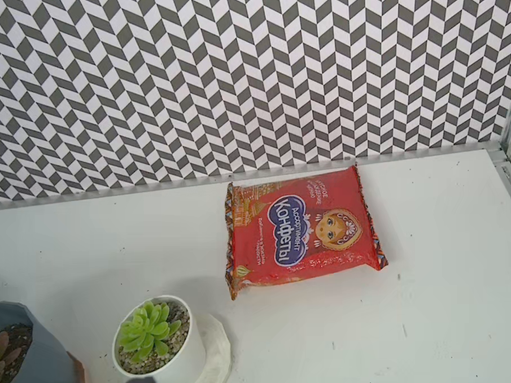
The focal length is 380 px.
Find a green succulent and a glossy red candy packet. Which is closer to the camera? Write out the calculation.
Green succulent: pixel (147, 328), depth ≈ 42.9 cm
Glossy red candy packet: pixel (301, 232), depth ≈ 57.8 cm
Depths: 42.9 < 57.8
Answer: green succulent
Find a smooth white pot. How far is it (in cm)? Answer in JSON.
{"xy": [177, 375], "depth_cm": 43.1}
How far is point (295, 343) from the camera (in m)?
0.512
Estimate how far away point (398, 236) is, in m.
0.613
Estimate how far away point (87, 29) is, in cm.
54.1
